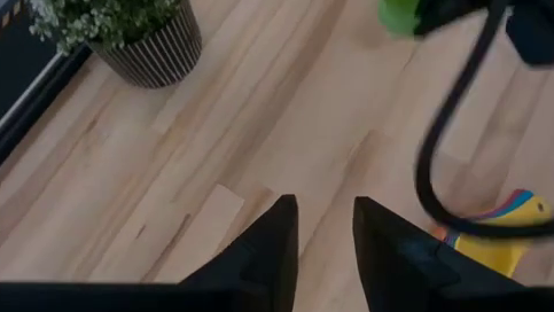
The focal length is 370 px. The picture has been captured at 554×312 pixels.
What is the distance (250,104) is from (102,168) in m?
0.206

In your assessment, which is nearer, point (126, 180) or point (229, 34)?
point (126, 180)

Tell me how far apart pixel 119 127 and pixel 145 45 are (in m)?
0.139

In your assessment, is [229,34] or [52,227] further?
[229,34]

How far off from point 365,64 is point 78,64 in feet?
1.294

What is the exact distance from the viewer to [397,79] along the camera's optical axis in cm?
50.5

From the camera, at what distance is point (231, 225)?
463mm

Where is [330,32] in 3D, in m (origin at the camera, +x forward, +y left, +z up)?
(0.526, -0.078, 0.176)

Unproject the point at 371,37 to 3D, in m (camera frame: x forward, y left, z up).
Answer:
(0.522, -0.135, 0.170)

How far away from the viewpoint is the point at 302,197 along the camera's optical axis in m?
0.469

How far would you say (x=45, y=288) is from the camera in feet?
0.118

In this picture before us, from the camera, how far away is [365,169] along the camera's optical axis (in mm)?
476

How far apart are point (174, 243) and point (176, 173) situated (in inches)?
3.43

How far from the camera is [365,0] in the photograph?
1.764ft

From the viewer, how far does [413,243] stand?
7.5cm

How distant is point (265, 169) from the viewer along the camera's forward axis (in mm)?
479

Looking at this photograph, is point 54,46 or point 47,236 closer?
point 47,236
